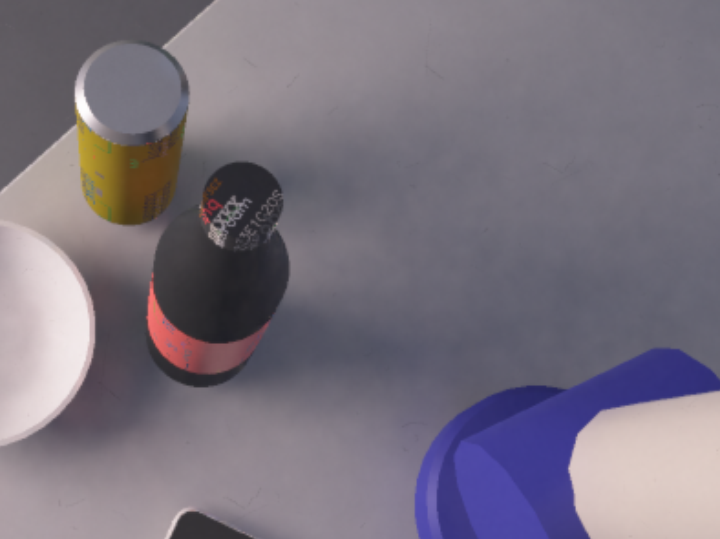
- For this image, is the bottle near <218, 278> less than 0.71m away from the camera?
- Yep
- Let me know the depth of the can near <130, 130>.
- 0.56m
- Which one's further back, point <607, 483> or point <110, 422>?
- Point <110, 422>
- Point <576, 371> — depth?
- 0.72m
- Say the depth of point <587, 391>.
- 0.57m
- Report the depth value at point <278, 315>.
- 0.69m
- I need to know: is point <79, 123> over 0.3m from the camera?
- Yep
- Give the 3D distance separating the can near <130, 130> and point <110, 422>.
- 0.18m
